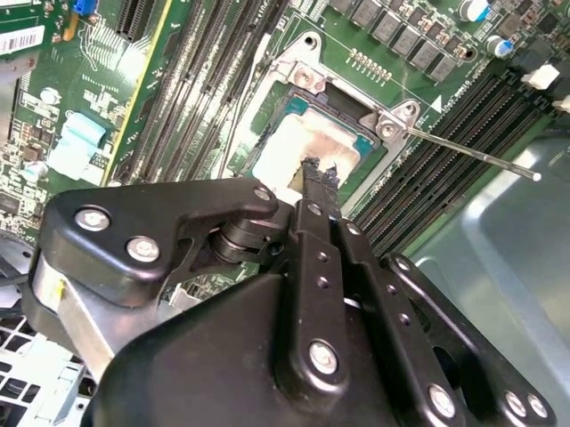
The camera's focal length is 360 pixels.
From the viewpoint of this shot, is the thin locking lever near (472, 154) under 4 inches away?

No

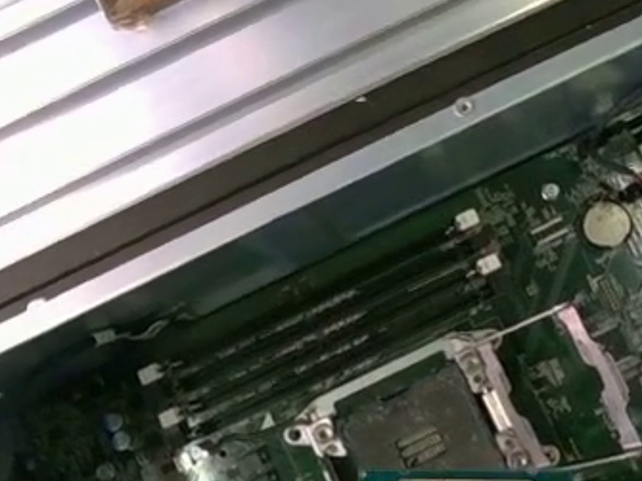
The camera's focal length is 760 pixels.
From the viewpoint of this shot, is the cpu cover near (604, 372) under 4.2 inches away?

No

